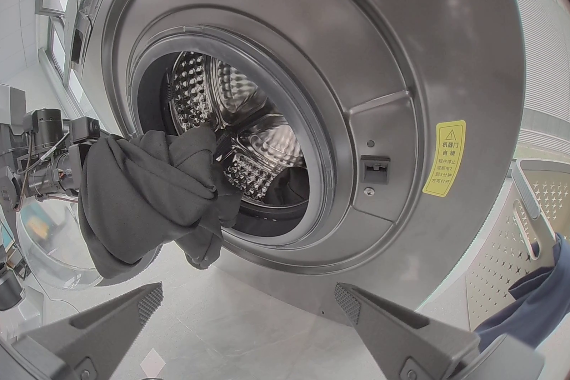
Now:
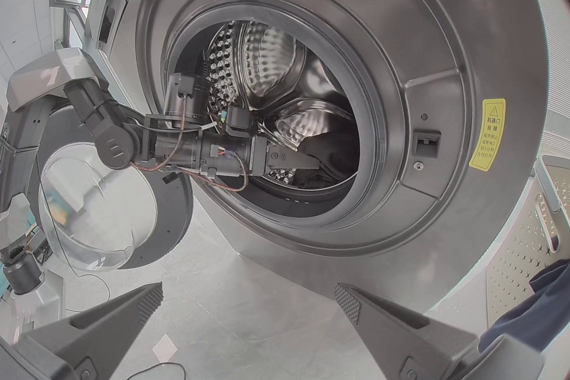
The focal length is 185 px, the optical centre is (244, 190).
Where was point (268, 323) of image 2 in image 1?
[246, 337]
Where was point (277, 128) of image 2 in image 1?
[250, 143]
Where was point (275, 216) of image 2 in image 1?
[243, 234]
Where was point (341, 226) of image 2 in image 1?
[303, 246]
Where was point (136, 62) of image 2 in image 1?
[104, 85]
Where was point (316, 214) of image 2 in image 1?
[278, 234]
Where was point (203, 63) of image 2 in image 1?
[167, 86]
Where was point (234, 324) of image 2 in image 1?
[213, 339]
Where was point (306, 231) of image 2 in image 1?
[272, 249]
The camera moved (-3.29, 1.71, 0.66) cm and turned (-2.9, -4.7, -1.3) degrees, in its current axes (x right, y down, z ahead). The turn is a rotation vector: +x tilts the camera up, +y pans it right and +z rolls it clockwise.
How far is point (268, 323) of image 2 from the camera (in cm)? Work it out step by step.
Match in image 1: (246, 337)
Lens distortion: too large to triangulate
Depth by eye ≈ 44.8 cm
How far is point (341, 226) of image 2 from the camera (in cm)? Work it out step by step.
Match in image 1: (303, 246)
Lens distortion: too large to triangulate
Depth by eye ≈ 22.8 cm
